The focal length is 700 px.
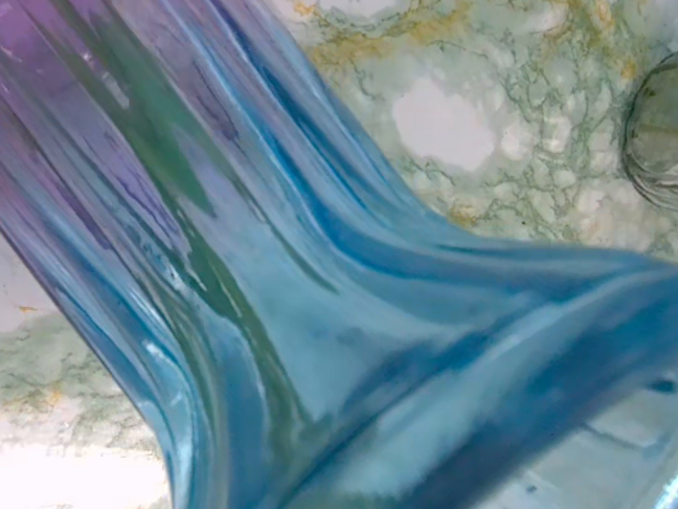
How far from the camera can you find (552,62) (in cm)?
45.4

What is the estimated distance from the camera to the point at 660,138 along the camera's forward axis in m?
0.51

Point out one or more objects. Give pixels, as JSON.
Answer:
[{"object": "ribbed glass vase", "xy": [174, 150]}]

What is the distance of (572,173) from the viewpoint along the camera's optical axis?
503 mm

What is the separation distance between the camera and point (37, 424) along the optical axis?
29.2 centimetres

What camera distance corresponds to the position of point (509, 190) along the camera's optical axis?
0.46m

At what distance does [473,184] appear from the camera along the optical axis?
0.44 m

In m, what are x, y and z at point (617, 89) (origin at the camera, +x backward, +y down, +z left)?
(-0.509, -0.103, -0.173)

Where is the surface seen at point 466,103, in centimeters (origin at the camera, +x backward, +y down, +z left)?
(-41.4, -8.0, -6.5)

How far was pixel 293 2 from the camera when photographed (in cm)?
31.8

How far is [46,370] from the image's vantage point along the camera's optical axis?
0.29 m
